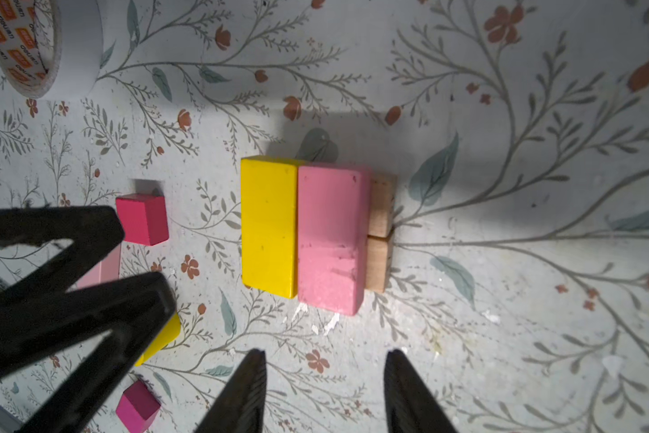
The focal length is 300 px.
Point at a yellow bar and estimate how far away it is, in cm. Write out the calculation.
Pixel: (267, 175)
Edge pixels: (265, 290), (272, 158)
Size in pixels = √((272 − 265)² + (290 − 158)²) = 132 px
Physical size ≈ 6.1 cm
Depth = focal length × physical size ÷ size in pixels = 300 × 6.1 ÷ 132 = 13.9 cm
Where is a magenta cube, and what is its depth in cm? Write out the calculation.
Pixel: (142, 214)
Edge pixels: (139, 194), (146, 244)
Size in pixels = √((146 − 139)² + (244 − 194)²) = 50 px
Physical size ≈ 3.2 cm
Depth = focal length × physical size ÷ size in pixels = 300 × 3.2 ÷ 50 = 19.2 cm
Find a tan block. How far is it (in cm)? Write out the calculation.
Pixel: (384, 183)
Edge pixels: (378, 236), (384, 173)
Size in pixels = √((384 − 378)² + (236 − 173)²) = 63 px
Physical size ≈ 2.6 cm
Depth = focal length × physical size ÷ size in pixels = 300 × 2.6 ÷ 63 = 12.4 cm
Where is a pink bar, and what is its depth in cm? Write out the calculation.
Pixel: (333, 196)
Edge pixels: (327, 309), (334, 166)
Size in pixels = √((334 − 327)² + (309 − 166)²) = 143 px
Physical size ≈ 6.0 cm
Depth = focal length × physical size ÷ size in pixels = 300 × 6.0 ÷ 143 = 12.6 cm
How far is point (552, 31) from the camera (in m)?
0.109
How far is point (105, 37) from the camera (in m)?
0.203
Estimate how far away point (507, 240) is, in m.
0.127
